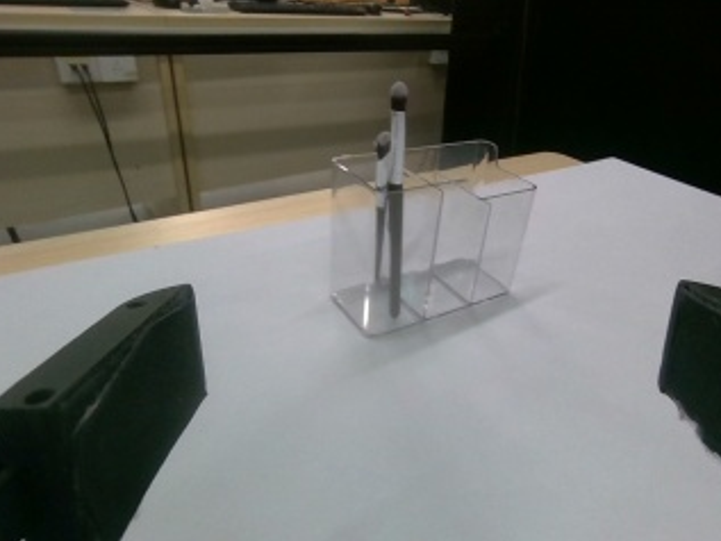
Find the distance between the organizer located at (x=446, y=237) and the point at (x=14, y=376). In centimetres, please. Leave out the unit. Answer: 25.4
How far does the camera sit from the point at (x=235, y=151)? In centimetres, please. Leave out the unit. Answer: 156.1
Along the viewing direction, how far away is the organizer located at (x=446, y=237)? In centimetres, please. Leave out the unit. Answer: 30.1
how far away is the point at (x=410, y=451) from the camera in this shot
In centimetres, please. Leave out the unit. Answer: 24.2
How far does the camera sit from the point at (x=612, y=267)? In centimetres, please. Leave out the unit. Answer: 41.2
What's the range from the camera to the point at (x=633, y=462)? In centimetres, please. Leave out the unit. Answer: 24.1
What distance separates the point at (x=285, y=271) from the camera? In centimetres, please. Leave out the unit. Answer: 37.8
